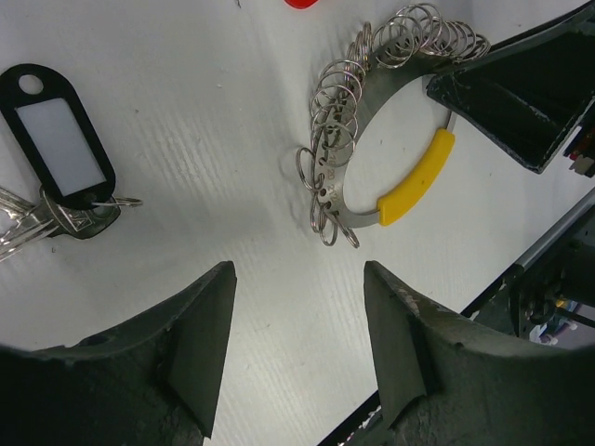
Point column 396, row 364 has a depth from the camera of 3.9 in.
Point column 403, row 173 has a depth from the camera of 8.9 in.
Point column 188, row 188 has a depth from the camera of 5.9 in.
Point column 245, row 128 has a depth from the camera of 6.3 in.
Point column 499, row 155 has a depth from the camera of 11.3 in.
